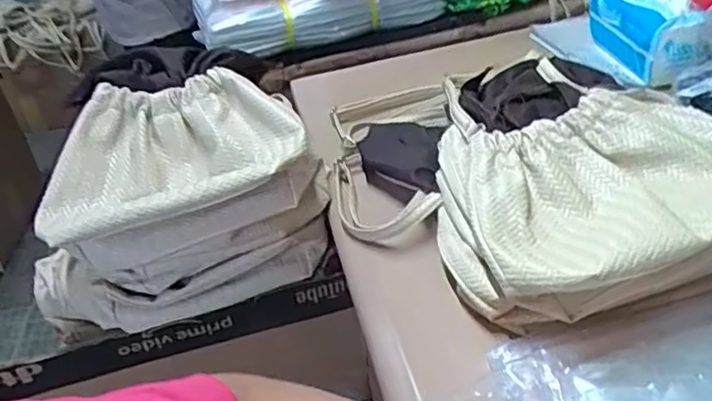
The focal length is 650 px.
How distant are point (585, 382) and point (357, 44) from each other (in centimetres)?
99.7

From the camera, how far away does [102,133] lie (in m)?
0.809

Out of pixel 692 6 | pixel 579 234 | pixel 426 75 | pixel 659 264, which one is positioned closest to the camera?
pixel 659 264

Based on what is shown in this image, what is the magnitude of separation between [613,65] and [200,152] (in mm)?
716

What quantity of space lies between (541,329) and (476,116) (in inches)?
9.98

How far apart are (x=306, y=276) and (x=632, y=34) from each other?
63.5 cm

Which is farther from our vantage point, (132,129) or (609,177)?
(132,129)

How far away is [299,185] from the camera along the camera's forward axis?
735 mm

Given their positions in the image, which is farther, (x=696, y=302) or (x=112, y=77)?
(x=112, y=77)

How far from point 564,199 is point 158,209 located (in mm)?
427

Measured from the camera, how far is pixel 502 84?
2.635 ft

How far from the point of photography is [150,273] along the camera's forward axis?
0.795m

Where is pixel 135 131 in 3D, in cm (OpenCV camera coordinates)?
(-27.8, -8.7, 81.7)

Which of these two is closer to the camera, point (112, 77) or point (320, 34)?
point (112, 77)

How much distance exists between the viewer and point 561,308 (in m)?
0.552

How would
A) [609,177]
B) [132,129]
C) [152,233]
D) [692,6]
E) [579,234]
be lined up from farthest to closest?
[692,6]
[132,129]
[152,233]
[609,177]
[579,234]

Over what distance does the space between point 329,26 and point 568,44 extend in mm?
482

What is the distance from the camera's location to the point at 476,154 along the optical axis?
68.6 cm

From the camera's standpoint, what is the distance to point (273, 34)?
133.0 centimetres

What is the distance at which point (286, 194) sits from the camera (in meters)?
0.732

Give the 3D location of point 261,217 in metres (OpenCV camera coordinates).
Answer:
(-0.108, 0.020, 0.746)

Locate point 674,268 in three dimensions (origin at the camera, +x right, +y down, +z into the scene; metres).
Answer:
(0.273, 0.059, 0.555)

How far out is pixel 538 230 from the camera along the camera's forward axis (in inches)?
23.90
